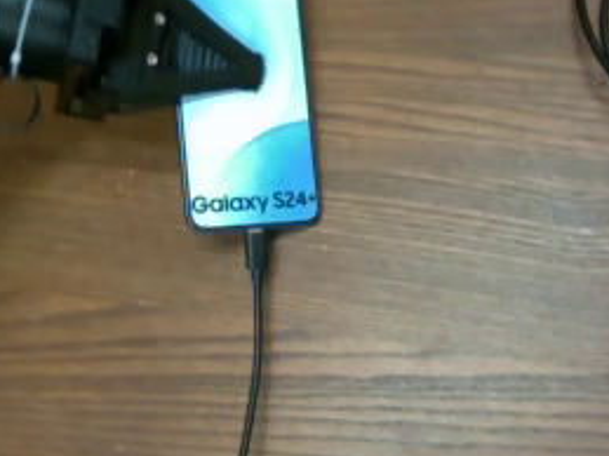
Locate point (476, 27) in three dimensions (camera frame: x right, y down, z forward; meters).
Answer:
(0.094, -0.111, 0.436)

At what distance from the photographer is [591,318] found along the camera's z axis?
0.390 meters

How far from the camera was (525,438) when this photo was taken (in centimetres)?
38.2

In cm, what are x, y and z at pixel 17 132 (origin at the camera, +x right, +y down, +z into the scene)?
(-18.6, -6.2, 48.3)

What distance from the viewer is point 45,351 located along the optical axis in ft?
1.454

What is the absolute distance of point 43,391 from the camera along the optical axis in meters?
0.438

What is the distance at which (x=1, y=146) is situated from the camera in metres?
0.483

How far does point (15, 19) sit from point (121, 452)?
0.237 meters

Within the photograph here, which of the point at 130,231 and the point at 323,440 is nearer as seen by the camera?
the point at 323,440

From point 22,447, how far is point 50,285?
3.83 inches

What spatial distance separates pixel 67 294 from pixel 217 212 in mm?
115

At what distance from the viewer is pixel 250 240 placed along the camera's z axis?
0.419 meters

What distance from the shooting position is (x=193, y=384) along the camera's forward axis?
1.381 ft

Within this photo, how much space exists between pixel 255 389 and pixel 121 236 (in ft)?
0.405

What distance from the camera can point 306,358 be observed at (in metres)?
0.412

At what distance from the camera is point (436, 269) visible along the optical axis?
410 millimetres

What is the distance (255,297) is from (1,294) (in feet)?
0.538

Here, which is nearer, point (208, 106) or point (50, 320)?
point (208, 106)

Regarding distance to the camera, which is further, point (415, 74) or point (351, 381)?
point (415, 74)

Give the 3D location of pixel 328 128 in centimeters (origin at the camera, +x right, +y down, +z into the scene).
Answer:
(1.2, -5.7, 44.0)

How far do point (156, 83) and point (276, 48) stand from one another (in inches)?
3.06
